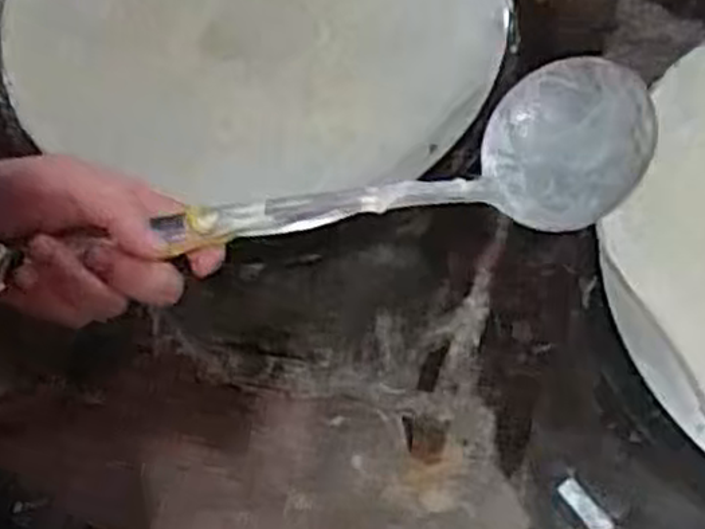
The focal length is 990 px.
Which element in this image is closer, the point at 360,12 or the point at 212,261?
the point at 212,261

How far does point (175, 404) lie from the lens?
4.916ft

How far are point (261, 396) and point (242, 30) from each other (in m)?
0.82

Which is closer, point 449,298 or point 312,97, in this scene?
point 312,97

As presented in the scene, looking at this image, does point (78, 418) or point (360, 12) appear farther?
point (78, 418)

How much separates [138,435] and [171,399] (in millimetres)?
72

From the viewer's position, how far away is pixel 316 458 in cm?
145.2

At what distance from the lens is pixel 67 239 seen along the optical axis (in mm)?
445

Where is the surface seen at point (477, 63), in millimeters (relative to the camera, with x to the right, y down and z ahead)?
(95, -153, 756)

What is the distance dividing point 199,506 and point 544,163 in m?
1.02

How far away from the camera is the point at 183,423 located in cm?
149.2

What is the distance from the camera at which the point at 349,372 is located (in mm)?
1111

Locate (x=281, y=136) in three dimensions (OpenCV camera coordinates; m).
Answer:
(-0.053, -0.095, 0.734)

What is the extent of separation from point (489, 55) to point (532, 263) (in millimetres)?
826

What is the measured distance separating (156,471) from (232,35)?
34.35 inches

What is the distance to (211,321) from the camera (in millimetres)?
934

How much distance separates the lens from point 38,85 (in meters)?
0.78

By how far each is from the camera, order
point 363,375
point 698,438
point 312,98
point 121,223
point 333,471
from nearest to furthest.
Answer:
point 121,223 < point 698,438 < point 312,98 < point 363,375 < point 333,471

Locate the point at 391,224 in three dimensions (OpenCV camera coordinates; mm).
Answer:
(28, -29, 720)

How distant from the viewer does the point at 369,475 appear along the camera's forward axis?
1433 mm

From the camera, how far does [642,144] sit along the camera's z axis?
1.718ft

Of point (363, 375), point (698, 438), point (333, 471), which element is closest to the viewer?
point (698, 438)

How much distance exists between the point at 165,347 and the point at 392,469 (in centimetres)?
41.4
